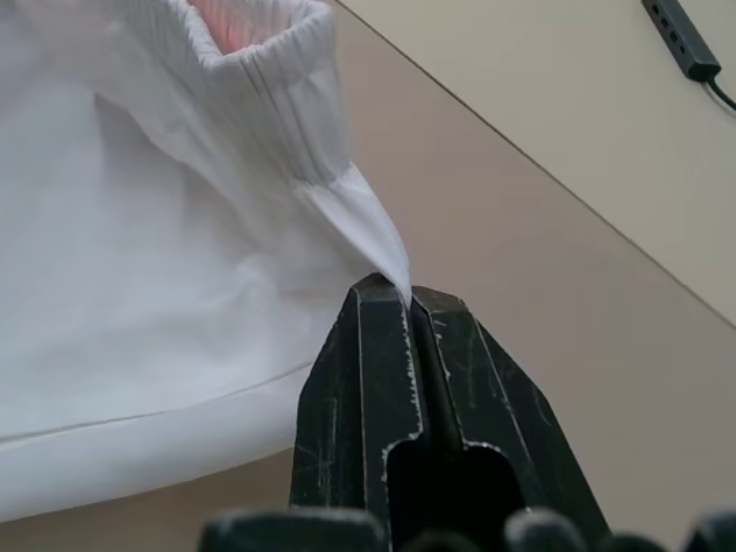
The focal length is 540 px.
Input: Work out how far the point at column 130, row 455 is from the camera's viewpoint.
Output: 13.1 cm
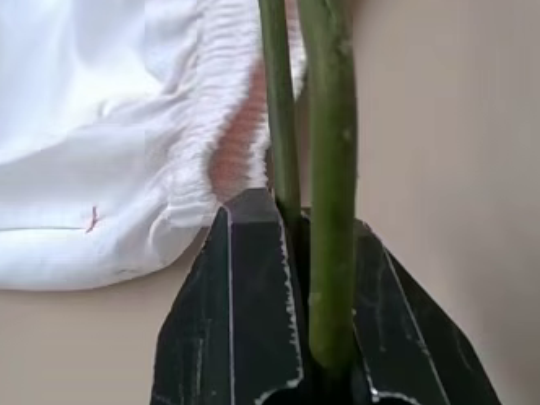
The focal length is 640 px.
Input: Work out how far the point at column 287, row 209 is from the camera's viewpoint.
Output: 8.3 cm
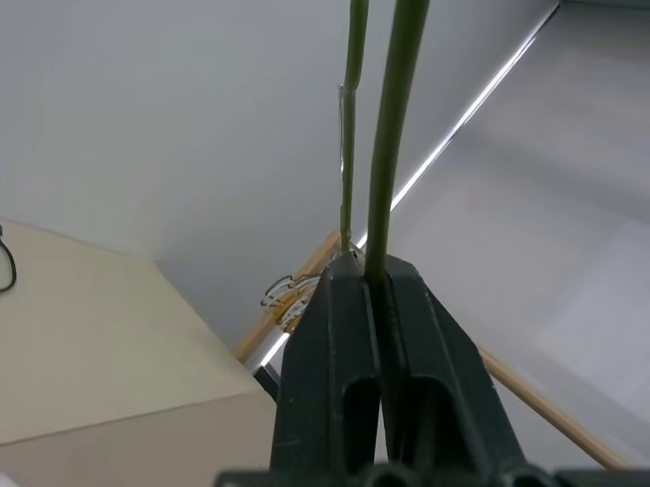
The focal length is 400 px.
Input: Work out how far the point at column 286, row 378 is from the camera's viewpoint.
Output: 6.4 cm
